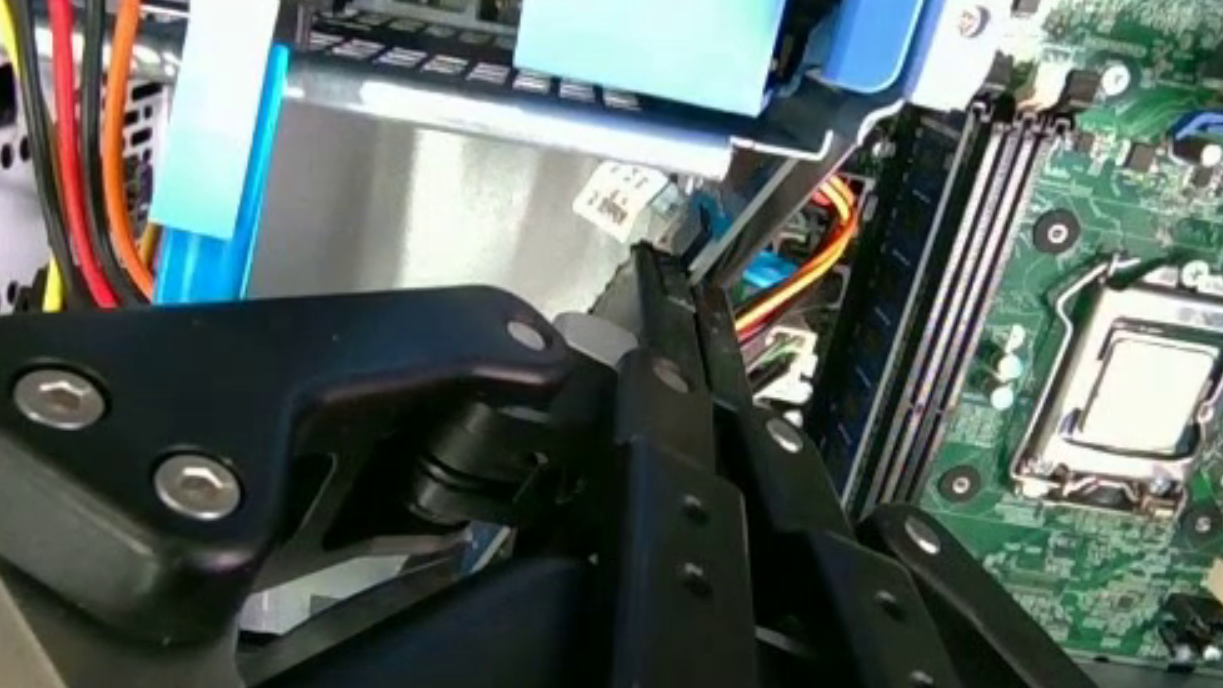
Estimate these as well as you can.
Across, is the CPU socket near (1154,354) bigger than 3 cm? Return a boolean.
true

What's the range from the camera to the CPU socket near (1154,354)? Reply in plain English.
26.3 cm.

